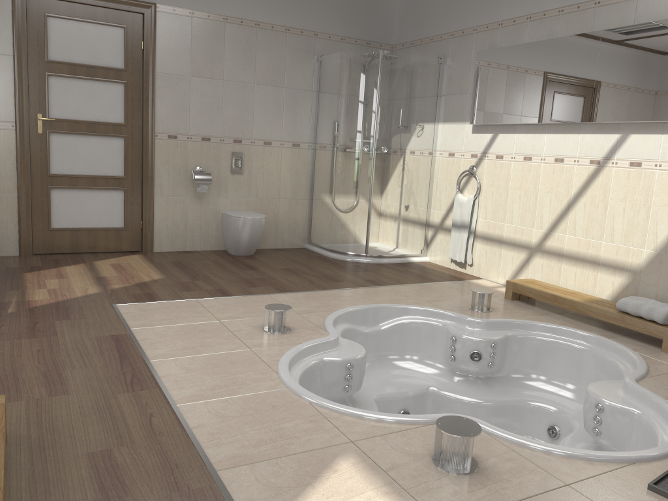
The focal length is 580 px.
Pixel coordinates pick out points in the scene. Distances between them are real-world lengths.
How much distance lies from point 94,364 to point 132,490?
3.43 feet

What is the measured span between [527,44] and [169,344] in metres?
3.41

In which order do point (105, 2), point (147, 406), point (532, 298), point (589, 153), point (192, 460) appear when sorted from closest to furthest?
point (192, 460) < point (147, 406) < point (589, 153) < point (532, 298) < point (105, 2)

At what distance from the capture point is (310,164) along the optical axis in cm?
585

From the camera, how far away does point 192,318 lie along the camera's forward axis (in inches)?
131

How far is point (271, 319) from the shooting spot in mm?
3168

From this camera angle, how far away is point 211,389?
238 centimetres

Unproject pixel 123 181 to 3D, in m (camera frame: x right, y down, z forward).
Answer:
(-1.83, -0.60, 5.03)

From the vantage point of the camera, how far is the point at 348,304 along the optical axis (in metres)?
3.86

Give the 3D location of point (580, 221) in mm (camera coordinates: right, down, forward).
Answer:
(1752, -206, 4115)

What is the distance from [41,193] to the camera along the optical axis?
4.74 meters

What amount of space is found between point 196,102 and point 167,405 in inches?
141

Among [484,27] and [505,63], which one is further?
[484,27]

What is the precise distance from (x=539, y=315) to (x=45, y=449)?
3078mm

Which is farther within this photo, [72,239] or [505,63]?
[72,239]

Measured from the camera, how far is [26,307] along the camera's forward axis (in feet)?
11.0

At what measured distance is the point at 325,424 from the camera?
2141 mm

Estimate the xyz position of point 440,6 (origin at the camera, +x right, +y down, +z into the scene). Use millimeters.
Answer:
(992, -2273, 5382)

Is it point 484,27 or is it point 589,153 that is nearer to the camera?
point 589,153

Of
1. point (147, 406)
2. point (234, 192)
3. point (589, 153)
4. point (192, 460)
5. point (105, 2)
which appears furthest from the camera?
point (234, 192)

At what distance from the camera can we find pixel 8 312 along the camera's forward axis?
3223 mm

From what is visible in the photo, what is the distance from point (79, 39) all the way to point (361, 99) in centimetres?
239

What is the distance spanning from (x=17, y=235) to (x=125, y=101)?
4.63 ft
